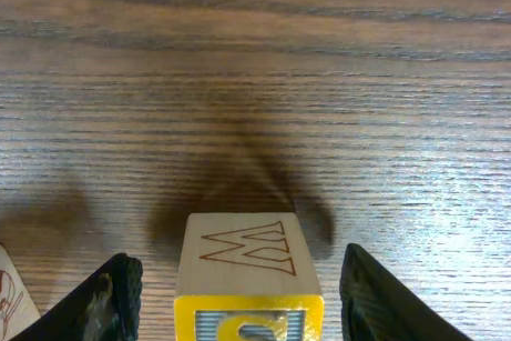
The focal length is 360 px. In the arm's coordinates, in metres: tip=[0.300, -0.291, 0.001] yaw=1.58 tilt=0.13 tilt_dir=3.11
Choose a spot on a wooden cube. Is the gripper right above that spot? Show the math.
Wooden cube: at (247, 290)
Where the gripper would land: (224, 272)
Error right in the image ≈ 0.005 m
Error up in the image ≈ 0.012 m (as if seen from straight overhead; perspective puts the point's pixel below the landing spot)
Image right, in the arm's axes = (cos(yaw), sin(yaw)) = (cos(1.58), sin(1.58)) = (-0.009, 1.000)
Image up, in the arm's axes = (-sin(yaw), cos(yaw)) = (-1.000, -0.009)
Move = error right × image right + error up × image up = 0.005 × (-0.009, 1.000) + 0.012 × (-1.000, -0.009) = (-0.012, 0.005) m
New position = tip + move = (0.300, -0.291) + (-0.012, 0.005) = (0.288, -0.286) m
Length of the move = √((-0.012)² + 0.005²) = 0.013 m
Lined up (within 0.02 m)? 0.013 < 0.02, so yes
